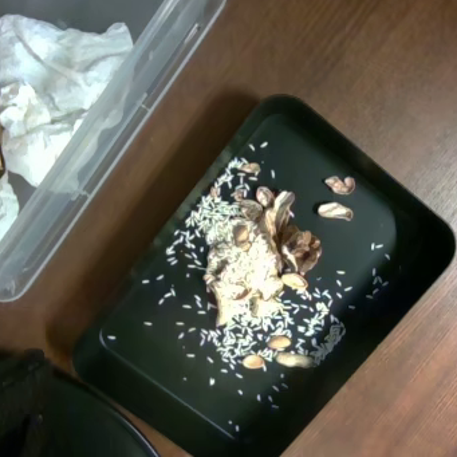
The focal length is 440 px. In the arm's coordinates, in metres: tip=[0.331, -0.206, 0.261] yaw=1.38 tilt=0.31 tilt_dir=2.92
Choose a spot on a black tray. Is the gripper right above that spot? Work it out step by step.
Black tray: pixel (133, 363)
Going straight down, the gripper lands at: (255, 219)
Gap right in the picture: about -0.106 m
Gap up in the picture: about -0.128 m
Picture right, in the arm's axes = (cos(yaw), sin(yaw)) = (cos(1.38), sin(1.38)) = (0.190, 0.982)
Picture up, in the arm's axes = (-sin(yaw), cos(yaw)) = (-0.982, 0.190)
Move = gap right * picture right + gap up * picture up = -0.106 * (0.190, 0.982) + (-0.128) * (-0.982, 0.190) = (0.106, -0.128) m
New position = tip + move = (0.331, -0.206) + (0.106, -0.128) = (0.437, -0.334) m
Length of the move = sqrt(0.106^2 + (-0.128)^2) = 0.166 m
Lined up (within 0.02 m)? 0.166 >= 0.02, so no
